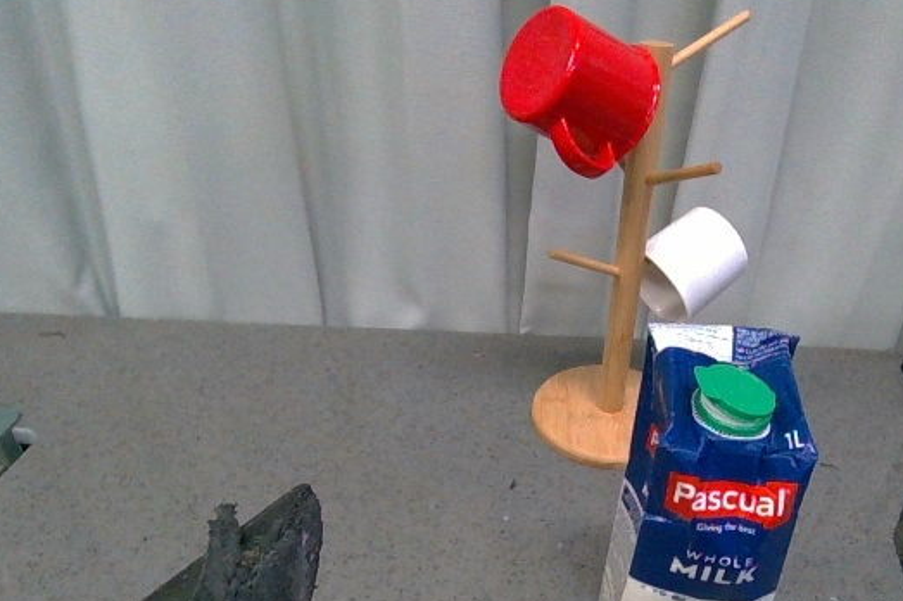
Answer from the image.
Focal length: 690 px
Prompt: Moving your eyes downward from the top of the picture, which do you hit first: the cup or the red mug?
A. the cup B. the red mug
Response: B. the red mug

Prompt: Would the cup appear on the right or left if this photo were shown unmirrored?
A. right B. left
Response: A. right

